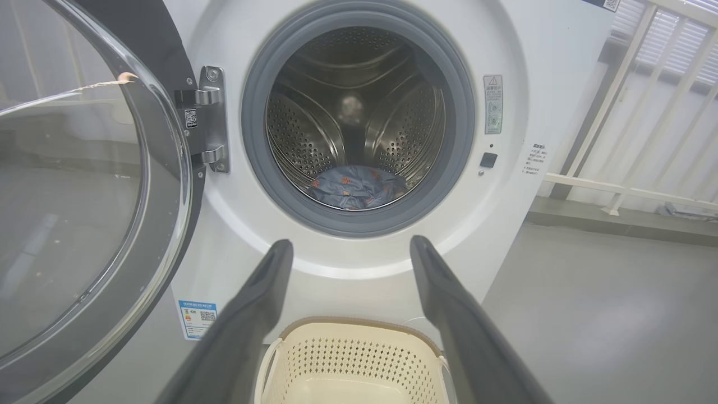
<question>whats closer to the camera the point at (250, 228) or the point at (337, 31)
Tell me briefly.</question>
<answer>The point at (337, 31) is the nearer one.</answer>
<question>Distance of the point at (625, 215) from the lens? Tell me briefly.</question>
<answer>149.2 centimetres, roughly.</answer>
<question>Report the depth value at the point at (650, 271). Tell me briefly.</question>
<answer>It's about 114.2 centimetres away.</answer>
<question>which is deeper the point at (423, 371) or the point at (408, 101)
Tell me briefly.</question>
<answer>The more distant is the point at (408, 101).</answer>
